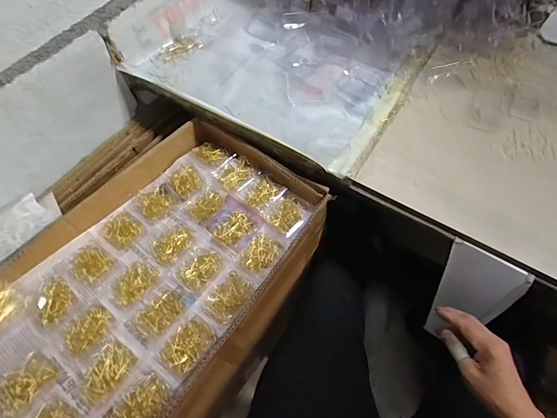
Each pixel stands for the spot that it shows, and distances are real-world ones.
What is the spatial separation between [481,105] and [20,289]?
2.770 ft

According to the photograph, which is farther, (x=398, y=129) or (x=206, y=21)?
(x=206, y=21)

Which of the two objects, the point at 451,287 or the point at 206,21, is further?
the point at 206,21

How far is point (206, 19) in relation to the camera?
0.74 metres

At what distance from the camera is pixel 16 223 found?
0.56 metres

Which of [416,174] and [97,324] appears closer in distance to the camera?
[97,324]

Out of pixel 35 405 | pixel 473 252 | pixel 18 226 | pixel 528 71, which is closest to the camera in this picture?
pixel 35 405

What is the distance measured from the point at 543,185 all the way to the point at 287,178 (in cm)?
45.3

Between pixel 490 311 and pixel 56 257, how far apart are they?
731 millimetres

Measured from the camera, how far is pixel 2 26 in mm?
473

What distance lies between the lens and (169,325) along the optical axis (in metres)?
0.46

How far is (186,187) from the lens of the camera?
0.59 meters

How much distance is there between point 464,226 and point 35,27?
71.2 centimetres

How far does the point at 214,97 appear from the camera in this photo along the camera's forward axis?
0.61 m

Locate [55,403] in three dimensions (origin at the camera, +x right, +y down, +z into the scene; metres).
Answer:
(-0.274, 0.241, 0.418)

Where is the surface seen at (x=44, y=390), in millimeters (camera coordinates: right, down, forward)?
(-294, 229, 427)

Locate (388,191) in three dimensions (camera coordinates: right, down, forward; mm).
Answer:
(181, -29, 511)

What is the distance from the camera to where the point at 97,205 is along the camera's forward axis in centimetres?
56.0

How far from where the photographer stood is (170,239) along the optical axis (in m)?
0.54

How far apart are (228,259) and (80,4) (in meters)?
0.47

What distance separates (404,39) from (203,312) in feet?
2.12

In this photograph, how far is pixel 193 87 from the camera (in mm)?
626

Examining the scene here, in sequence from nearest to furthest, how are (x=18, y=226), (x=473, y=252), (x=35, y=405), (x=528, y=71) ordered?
(x=35, y=405), (x=473, y=252), (x=18, y=226), (x=528, y=71)
